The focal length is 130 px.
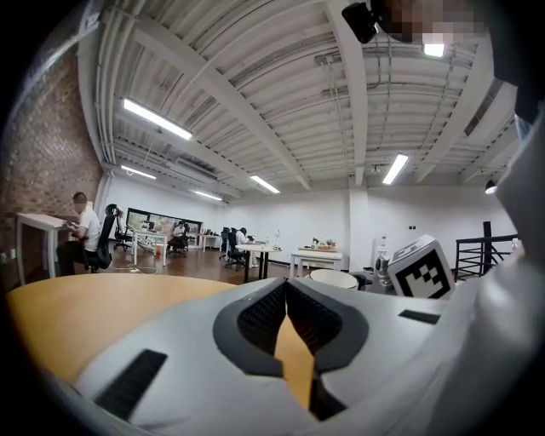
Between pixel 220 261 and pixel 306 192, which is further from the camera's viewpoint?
pixel 306 192

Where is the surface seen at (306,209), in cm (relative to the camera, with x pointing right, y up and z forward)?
(85.1, 20.8, 403.8)

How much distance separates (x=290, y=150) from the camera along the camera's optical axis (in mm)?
2649

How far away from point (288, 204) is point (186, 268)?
3.40 meters

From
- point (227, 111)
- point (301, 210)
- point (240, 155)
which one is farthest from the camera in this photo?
point (301, 210)

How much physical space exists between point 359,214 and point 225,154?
153.49 inches

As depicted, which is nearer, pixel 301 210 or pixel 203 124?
pixel 203 124

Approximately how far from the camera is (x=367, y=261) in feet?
9.92

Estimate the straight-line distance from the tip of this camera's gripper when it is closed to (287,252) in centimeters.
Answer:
404.5

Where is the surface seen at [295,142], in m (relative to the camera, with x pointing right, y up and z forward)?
(0.298, 1.498, 2.387)

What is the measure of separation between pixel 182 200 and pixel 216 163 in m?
2.56

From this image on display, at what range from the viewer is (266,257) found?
233.3 cm

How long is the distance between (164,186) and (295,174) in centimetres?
434.7

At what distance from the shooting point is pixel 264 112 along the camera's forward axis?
5.585 ft

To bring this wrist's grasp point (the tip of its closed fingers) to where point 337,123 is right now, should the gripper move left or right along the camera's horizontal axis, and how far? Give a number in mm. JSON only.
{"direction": "right", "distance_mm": 945}

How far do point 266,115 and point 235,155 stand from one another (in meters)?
1.42

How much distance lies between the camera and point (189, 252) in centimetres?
374.1

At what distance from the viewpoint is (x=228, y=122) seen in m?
1.86

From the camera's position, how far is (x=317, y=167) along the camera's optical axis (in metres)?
3.24

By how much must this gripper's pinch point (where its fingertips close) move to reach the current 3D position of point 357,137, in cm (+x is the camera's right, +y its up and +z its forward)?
(126.9, 136.9, 164.4)

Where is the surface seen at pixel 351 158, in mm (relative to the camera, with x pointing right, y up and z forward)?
(1675, 1365, 2670)

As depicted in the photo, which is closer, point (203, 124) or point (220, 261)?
point (203, 124)

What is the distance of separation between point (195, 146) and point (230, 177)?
178.5cm

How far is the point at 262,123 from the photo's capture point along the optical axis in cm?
180.3

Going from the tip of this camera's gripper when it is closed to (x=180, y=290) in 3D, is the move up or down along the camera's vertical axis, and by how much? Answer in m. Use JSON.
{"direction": "down", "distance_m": 0.255}

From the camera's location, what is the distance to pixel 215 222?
4.78 metres

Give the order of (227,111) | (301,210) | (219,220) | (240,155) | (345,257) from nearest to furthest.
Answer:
(227,111), (240,155), (345,257), (301,210), (219,220)
